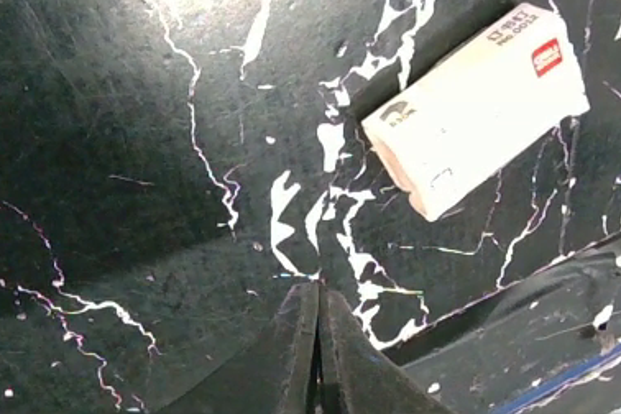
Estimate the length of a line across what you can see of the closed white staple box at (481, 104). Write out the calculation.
Actual span ≈ 3.3 cm
Edges: (447, 58), (518, 155)
Span in the image = √((518 − 447)² + (155 − 58)²) = 120 px
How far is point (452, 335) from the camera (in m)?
0.249
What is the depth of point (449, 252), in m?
0.215
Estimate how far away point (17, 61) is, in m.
0.126
